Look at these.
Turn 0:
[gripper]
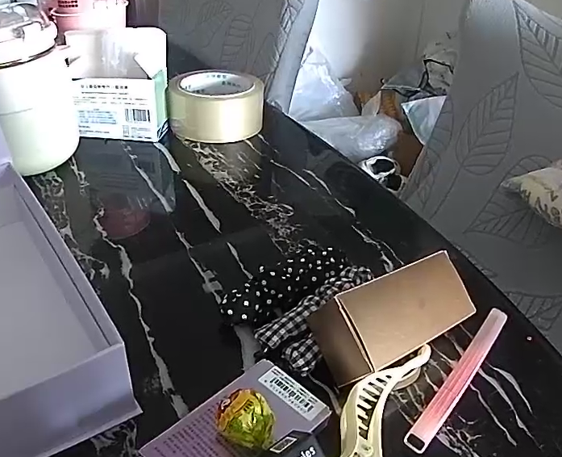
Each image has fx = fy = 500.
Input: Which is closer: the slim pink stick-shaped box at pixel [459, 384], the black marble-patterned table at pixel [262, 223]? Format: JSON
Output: {"estimate": "slim pink stick-shaped box"}
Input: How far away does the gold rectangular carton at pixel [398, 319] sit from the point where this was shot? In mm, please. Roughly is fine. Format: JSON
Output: {"estimate_mm": 263}
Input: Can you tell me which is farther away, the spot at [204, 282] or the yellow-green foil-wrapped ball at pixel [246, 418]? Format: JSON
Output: {"estimate": "spot at [204, 282]"}
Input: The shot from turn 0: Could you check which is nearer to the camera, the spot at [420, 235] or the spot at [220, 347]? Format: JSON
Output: {"estimate": "spot at [220, 347]"}
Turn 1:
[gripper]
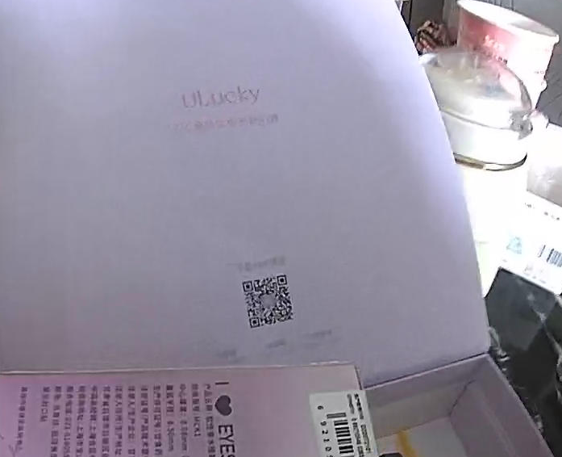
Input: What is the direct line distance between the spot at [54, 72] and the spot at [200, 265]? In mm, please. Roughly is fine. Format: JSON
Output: {"estimate_mm": 107}
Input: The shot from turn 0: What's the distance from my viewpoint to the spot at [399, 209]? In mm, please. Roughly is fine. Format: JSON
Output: {"estimate_mm": 440}
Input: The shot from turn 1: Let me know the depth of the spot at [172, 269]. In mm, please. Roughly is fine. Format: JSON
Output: {"estimate_mm": 190}
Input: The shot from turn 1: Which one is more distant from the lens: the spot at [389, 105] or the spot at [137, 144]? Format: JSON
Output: {"estimate": "spot at [389, 105]"}
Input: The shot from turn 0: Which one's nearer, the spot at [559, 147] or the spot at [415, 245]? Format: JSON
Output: {"estimate": "spot at [415, 245]"}
